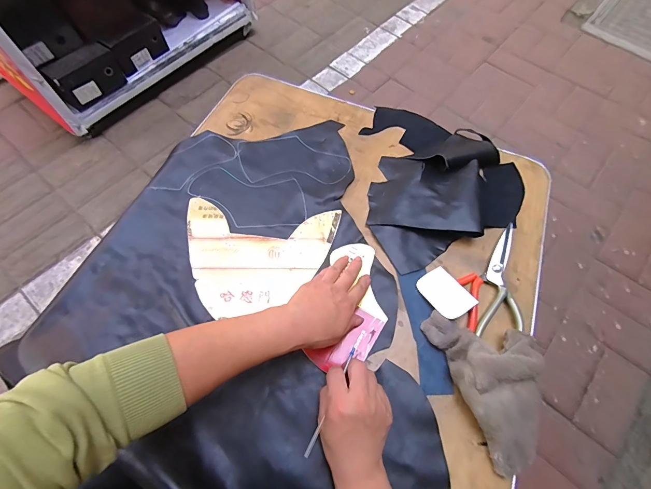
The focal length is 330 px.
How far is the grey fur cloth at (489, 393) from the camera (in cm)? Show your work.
Edges: (434, 311), (519, 474)
True size ~ 21.5 cm
Size in the image = sqrt((519 - 434)**2 + (474 - 311)**2) = 184 px
Distance = focal length * true size / size in the image = 330 * 21.5 / 184 = 38.6 cm
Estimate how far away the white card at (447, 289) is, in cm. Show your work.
Edges: (424, 274), (466, 313)
True size ~ 7.7 cm
Size in the image = sqrt((466 - 424)**2 + (313 - 274)**2) = 57 px
Distance = focal length * true size / size in the image = 330 * 7.7 / 57 = 44.6 cm
